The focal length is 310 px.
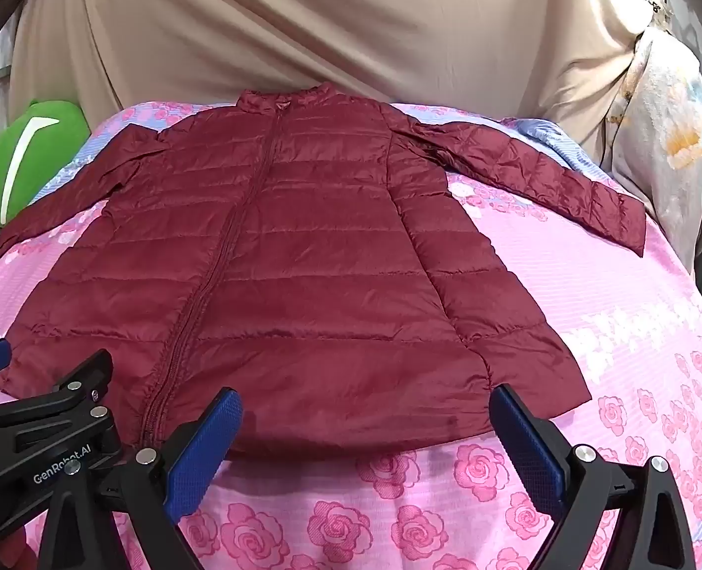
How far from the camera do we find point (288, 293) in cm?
23.5

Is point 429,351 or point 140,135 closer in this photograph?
point 429,351

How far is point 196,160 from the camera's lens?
15.77 inches

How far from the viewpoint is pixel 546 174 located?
45.3 cm

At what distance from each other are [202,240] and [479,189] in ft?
1.31

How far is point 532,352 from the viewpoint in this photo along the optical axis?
0.22 meters

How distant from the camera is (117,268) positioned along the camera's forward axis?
245mm

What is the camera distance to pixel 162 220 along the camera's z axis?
11.87 inches

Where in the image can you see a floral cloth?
(672, 135)

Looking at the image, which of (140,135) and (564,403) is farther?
(140,135)

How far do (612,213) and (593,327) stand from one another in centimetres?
33.0

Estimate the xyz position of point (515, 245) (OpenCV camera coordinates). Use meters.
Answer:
(0.209, -0.054, 0.349)

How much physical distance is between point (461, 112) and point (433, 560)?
0.81 metres

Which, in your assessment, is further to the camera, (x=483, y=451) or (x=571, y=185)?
(x=571, y=185)

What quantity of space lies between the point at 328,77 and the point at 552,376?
2.281 feet

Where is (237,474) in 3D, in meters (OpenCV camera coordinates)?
(-0.078, 0.124, 0.165)

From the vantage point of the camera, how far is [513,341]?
0.749ft

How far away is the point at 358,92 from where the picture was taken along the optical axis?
2.017 feet
